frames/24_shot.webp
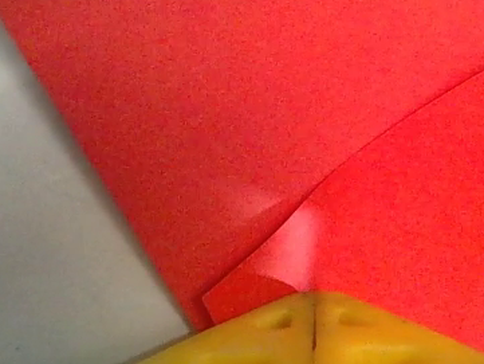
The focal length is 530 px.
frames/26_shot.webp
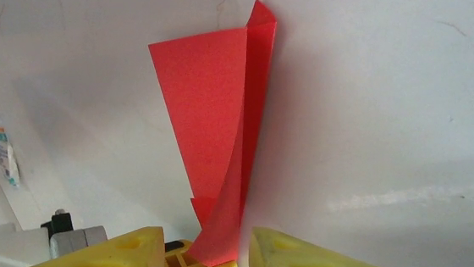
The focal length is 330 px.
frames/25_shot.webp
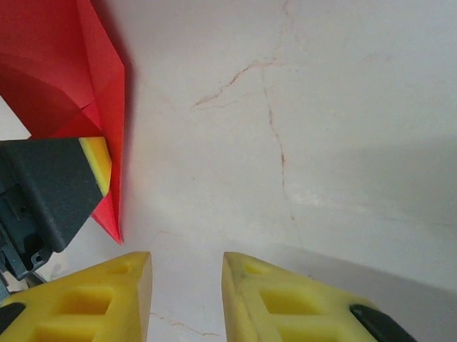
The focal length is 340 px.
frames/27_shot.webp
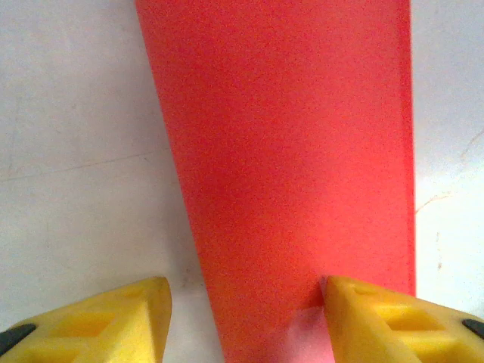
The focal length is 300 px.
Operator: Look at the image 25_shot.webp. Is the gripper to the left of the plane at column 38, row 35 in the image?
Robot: no
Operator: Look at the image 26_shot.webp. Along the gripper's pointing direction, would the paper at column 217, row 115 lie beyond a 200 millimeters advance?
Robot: no
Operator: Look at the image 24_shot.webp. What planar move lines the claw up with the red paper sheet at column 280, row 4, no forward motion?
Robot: 5 millimeters to the left / 54 millimeters up
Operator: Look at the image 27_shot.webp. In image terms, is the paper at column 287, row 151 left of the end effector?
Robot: no
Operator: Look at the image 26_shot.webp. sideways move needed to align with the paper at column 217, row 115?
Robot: 6 millimeters to the right
